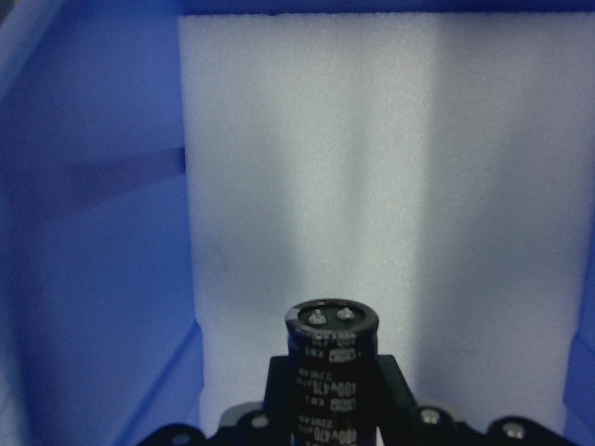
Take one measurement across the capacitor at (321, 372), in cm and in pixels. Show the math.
Physical span ≈ 2.4 cm
Edge pixels: (291, 372), (371, 372)
Span in the image = 371 − 291 = 80 px
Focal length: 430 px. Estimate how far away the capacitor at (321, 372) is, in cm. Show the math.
Depth = focal length × physical span / span in the image = 430 × 2.4 / 80 = 12.9 cm
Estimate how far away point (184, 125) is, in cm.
20.1
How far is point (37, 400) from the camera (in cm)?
11.1
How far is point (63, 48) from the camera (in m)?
0.117
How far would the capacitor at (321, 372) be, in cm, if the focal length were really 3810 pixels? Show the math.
Depth = focal length × physical span / span in the image = 3810 × 2.4 / 80 = 114.3 cm
